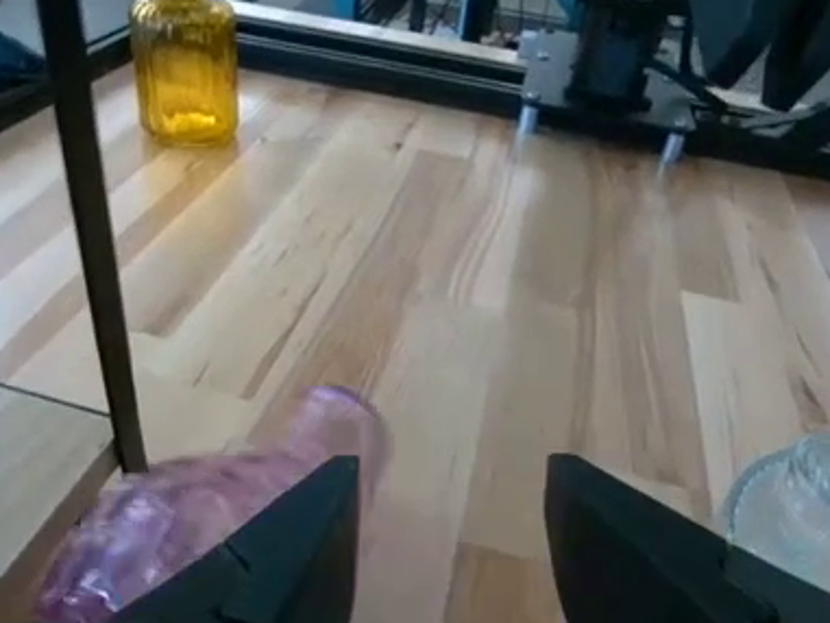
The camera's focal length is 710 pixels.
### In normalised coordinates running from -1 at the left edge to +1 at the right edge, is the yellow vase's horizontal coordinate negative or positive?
negative

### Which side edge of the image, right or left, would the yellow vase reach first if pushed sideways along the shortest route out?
left

